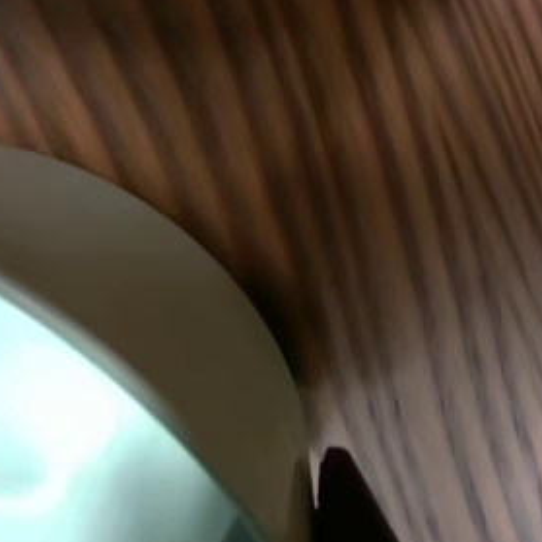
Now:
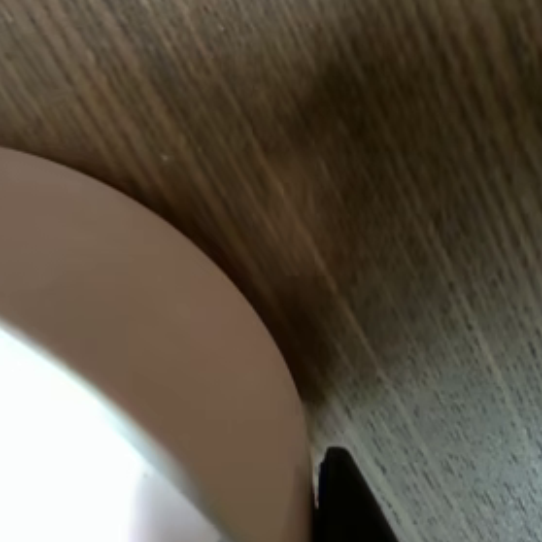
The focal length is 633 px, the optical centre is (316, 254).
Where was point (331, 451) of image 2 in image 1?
on the gripper
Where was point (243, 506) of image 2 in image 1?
on the gripper
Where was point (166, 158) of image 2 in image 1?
moved
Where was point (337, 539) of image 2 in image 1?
on the gripper
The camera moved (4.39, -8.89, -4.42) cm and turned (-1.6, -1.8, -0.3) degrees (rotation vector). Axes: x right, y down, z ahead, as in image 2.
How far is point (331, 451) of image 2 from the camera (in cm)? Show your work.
Match in image 1: it moves with the camera, so can't triangulate
Estimated depth ≈ 9.0 cm
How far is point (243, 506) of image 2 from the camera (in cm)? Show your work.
Match in image 1: it moves with the camera, so can't triangulate
Estimated depth ≈ 6.4 cm
